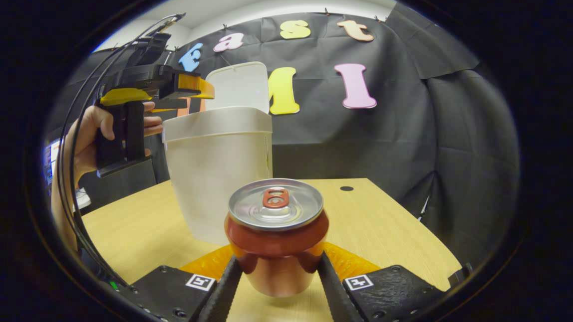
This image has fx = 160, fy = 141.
How far off is pixel (201, 264) from whoever took this picture? Use centimeters.
Answer: 7.8
Of pixel (377, 221) and pixel (210, 134), which has the smaller depth?
Answer: pixel (210, 134)
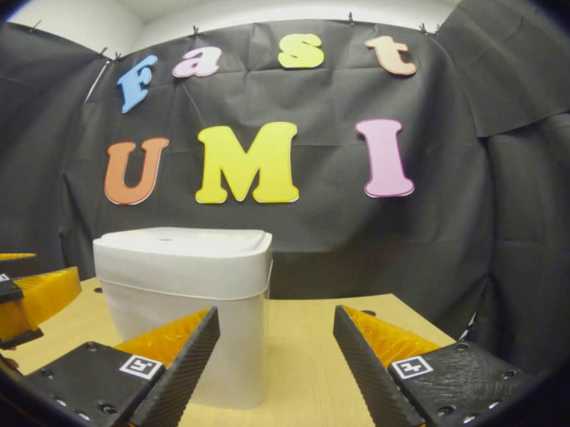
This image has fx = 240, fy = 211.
How far off is pixel (197, 50) from whoever took this picture? Use centimeters.
Answer: 80.8
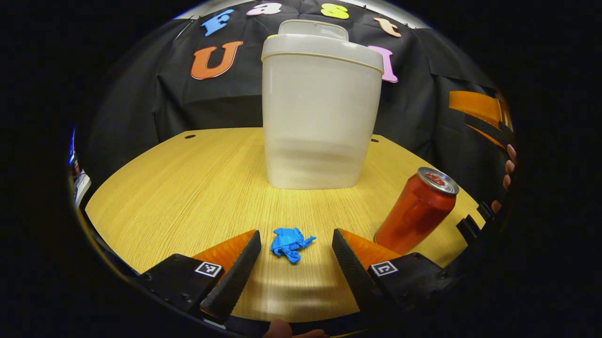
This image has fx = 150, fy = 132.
How far off is pixel (208, 243) from whoever took this picture? Use centimeters.
Answer: 14.3
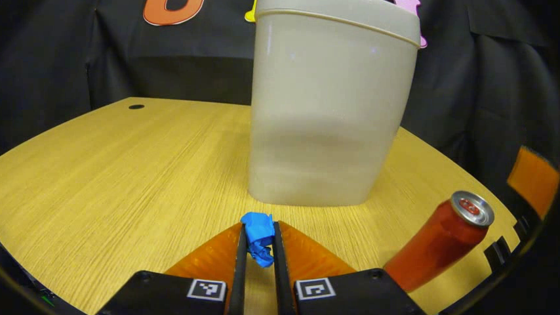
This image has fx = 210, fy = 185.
How far off is pixel (410, 164) from whoever took this picture? Use centimeters.
Answer: 42.5
